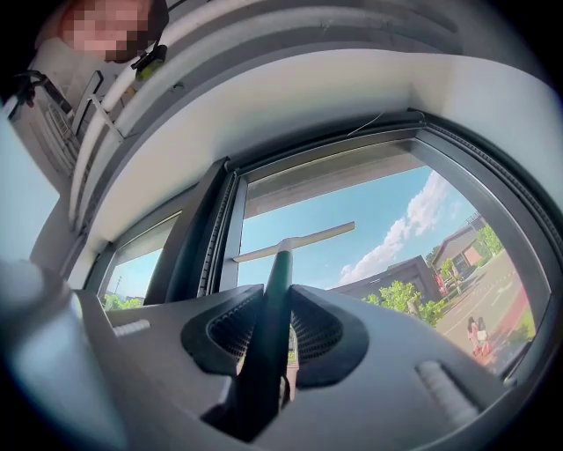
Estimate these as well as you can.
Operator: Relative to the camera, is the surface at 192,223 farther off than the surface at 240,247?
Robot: no
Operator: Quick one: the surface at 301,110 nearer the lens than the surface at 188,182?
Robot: yes
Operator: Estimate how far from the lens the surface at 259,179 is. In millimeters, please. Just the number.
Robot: 473
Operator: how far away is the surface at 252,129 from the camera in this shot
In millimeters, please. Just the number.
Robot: 415
